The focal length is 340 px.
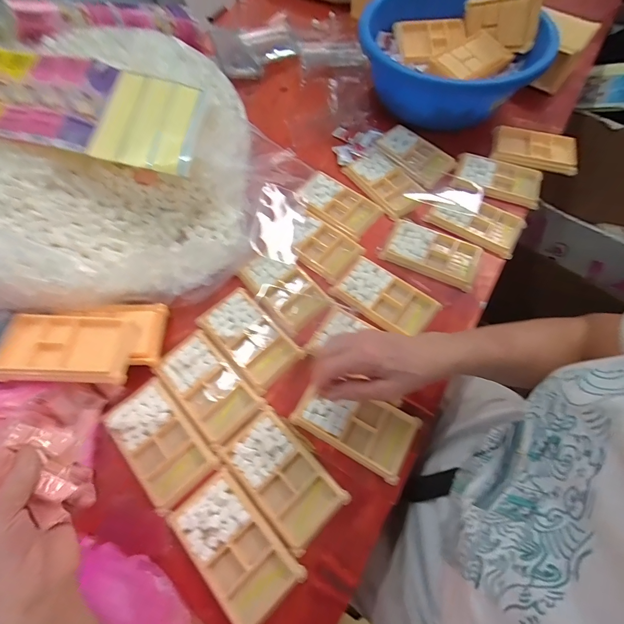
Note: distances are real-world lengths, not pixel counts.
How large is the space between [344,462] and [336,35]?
896mm

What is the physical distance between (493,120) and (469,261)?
30.8 centimetres

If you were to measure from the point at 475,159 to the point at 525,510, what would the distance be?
543 mm

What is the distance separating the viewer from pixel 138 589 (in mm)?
298

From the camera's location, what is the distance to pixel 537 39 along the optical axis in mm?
582

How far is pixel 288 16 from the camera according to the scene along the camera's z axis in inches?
31.82

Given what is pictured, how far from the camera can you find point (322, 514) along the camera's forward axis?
1.204 feet

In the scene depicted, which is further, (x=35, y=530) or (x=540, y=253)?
(x=540, y=253)

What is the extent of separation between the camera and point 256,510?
1.213 feet

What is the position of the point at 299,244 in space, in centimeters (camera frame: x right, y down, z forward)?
(-1.9, -10.4, 51.7)

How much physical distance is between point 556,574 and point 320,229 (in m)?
0.453

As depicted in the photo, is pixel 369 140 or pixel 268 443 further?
pixel 369 140

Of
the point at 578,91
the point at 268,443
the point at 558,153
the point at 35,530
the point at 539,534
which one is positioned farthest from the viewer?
the point at 578,91

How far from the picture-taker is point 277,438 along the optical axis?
1.293 feet

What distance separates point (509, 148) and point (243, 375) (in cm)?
63.3

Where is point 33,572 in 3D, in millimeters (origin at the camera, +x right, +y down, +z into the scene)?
(-190, 177, 229)

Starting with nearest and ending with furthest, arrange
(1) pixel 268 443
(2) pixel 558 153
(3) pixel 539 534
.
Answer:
(3) pixel 539 534 → (1) pixel 268 443 → (2) pixel 558 153

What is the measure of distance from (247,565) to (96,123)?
1.935 feet

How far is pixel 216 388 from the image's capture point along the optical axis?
424 mm

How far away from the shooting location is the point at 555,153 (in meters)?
0.588

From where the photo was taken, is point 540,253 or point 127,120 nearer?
point 127,120

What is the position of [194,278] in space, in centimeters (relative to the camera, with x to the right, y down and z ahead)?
(-16.6, -4.7, 47.6)

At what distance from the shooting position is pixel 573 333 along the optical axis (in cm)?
34.5
